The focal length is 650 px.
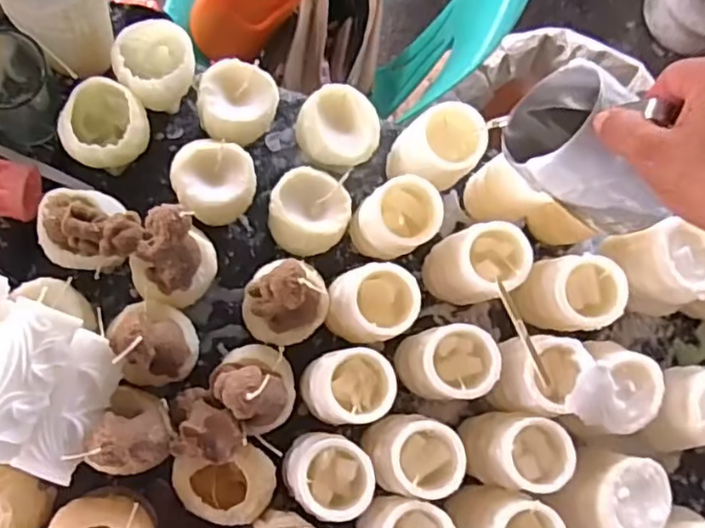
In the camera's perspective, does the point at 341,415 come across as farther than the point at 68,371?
Yes

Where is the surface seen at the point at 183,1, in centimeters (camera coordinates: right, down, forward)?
(-26.3, -40.4, 98.2)

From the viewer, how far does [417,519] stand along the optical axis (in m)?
0.509

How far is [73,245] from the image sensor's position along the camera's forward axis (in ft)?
1.662

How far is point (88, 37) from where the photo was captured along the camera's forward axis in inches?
21.98

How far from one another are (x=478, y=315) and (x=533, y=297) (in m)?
0.075

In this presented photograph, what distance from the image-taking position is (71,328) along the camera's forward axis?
43.6cm

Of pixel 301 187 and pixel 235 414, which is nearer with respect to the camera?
pixel 235 414

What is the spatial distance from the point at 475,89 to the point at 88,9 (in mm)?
564

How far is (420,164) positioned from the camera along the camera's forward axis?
1.906 ft

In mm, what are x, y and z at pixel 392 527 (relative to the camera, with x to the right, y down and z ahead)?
(29, 204, 501)

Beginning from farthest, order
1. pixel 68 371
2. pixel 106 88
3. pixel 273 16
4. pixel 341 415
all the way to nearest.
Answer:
pixel 273 16, pixel 106 88, pixel 341 415, pixel 68 371

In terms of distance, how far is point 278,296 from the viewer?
49.1cm

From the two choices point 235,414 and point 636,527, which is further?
point 636,527

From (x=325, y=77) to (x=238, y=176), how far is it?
411 millimetres

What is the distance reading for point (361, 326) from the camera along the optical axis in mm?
520

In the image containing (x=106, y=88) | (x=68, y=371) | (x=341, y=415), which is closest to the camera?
(x=68, y=371)

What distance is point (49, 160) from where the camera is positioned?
59.1cm

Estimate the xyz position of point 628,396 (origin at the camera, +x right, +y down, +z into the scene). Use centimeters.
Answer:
(22.3, 10.9, 55.8)

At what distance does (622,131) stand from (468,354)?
0.711 ft

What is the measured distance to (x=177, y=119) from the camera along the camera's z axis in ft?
2.049

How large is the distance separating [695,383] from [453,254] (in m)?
0.229

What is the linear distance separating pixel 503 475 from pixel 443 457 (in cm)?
5.3
